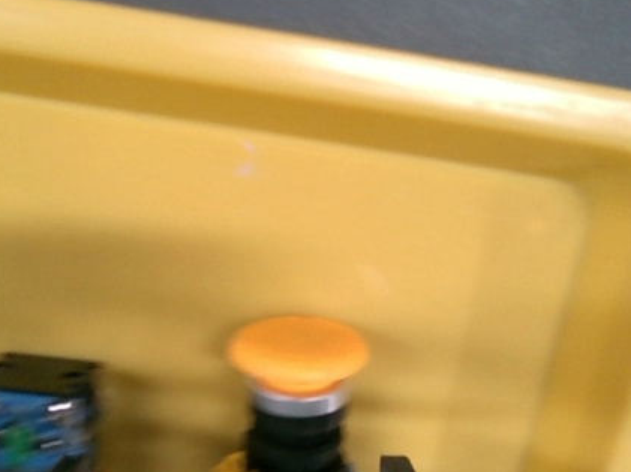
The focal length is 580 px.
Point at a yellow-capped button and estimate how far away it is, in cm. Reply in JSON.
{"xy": [297, 355], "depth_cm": 16.7}
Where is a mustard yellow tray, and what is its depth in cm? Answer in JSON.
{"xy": [18, 171], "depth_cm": 17.6}
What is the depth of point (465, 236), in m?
0.18
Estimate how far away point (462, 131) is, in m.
0.16
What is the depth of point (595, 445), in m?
0.18
